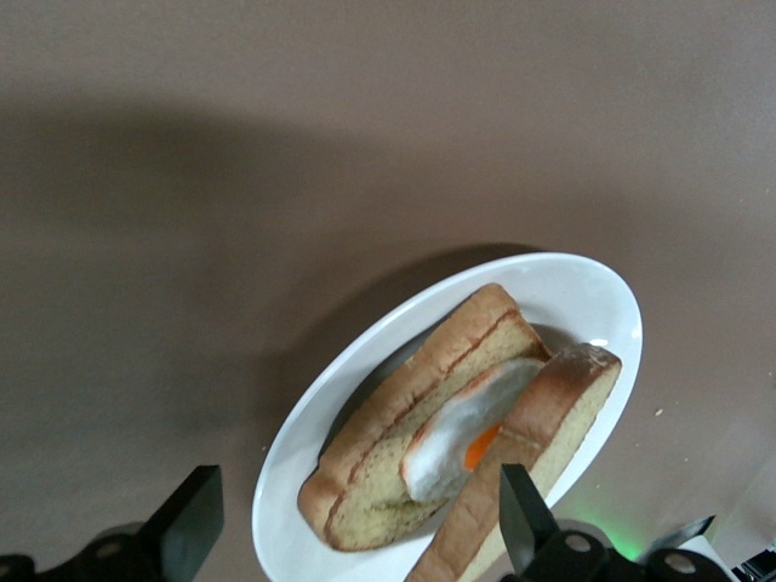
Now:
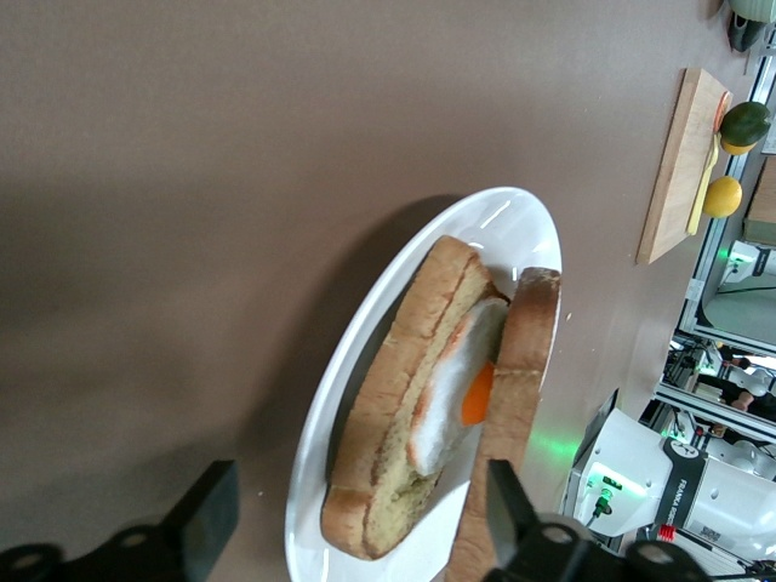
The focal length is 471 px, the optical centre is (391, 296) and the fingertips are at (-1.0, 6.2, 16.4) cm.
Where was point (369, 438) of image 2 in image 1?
[360, 440]
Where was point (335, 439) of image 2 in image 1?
[334, 429]
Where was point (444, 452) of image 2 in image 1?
[439, 486]
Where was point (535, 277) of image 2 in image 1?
[580, 354]
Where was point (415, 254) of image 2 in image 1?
[451, 291]
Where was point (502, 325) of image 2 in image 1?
[524, 388]
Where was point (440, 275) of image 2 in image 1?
[474, 319]
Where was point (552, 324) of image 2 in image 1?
[575, 407]
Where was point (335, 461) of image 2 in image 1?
[327, 448]
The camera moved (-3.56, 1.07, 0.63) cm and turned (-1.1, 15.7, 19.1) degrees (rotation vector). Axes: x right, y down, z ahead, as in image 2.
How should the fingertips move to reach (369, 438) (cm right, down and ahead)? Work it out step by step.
Match in image 1: (360, 440)
Lens distortion: small
Corrected for the turn = (360, 440) rotated by (1.1, -15.7, -19.1) degrees = (278, 460)
Disparity in x = 278 − 369 = -91 px
Pixels from centre = 278 − 391 = -113 px
Depth = (focal length × move right − pixels from centre × move ahead) ÷ disparity = (471 × (-3.56) − (-113) × 0.63) ÷ (-91) = (-1676.76 − (-71.19)) ÷ (-91) = -1605.57 ÷ (-91) = 17.6 cm
Right of the camera = (x − centre x) × depth ÷ focal length = (369 − 391) × 17.6 ÷ 471 = -0.8 cm
Down from the camera = (y − centre y) × depth ÷ focal length = (438 − 296) × 17.6 ÷ 471 = 5.3 cm
Offset = (right, down, depth) − fingertips = (-0.8, 5.3, 17.6) − (-1.0, 6.2, 16.4) = (0.2, -0.9, 1.2) cm
Is that point where the fingertips would close? maybe
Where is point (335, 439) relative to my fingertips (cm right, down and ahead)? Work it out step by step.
Match in image 1: (334, 429)
Lens distortion: small
Corrected for the turn = (334, 429) rotated by (1.1, -15.7, -19.1) degrees = (248, 461)
Disparity in x = 248 − 335 = -87 px
Pixels from centre = 248 − 391 = -143 px
Depth = (focal length × move right − pixels from centre × move ahead) ÷ disparity = (471 × (-3.56) − (-143) × 0.63) ÷ (-87) = (-1676.76 − (-90.09)) ÷ (-87) = -1586.67 ÷ (-87) = 18.2 cm
Right of the camera = (x − centre x) × depth ÷ focal length = (335 − 391) × 18.2 ÷ 471 = -2.2 cm
Down from the camera = (y − centre y) × depth ÷ focal length = (439 − 296) × 18.2 ÷ 471 = 5.5 cm
Offset = (right, down, depth) − fingertips = (-2.2, 5.5, 18.2) − (-1.0, 6.2, 16.4) = (-1.2, -0.7, 1.8) cm
Is that point where the fingertips would close? no
